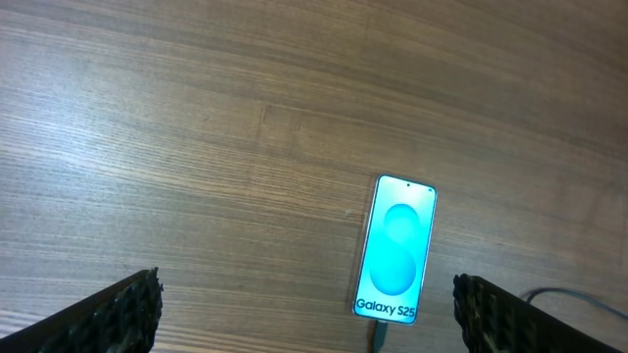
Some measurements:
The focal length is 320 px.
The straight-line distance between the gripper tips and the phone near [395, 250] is 10 inches.
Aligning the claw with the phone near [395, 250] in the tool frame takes 3 inches to the right and 6 inches down.
